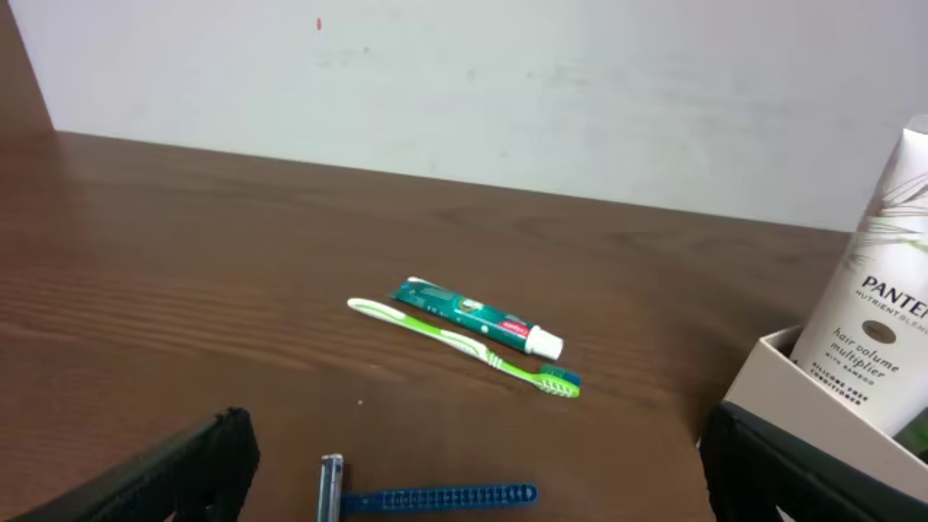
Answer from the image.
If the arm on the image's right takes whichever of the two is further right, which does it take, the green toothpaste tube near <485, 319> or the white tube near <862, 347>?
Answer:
the white tube
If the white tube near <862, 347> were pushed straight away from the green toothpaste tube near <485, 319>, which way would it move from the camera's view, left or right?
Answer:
right
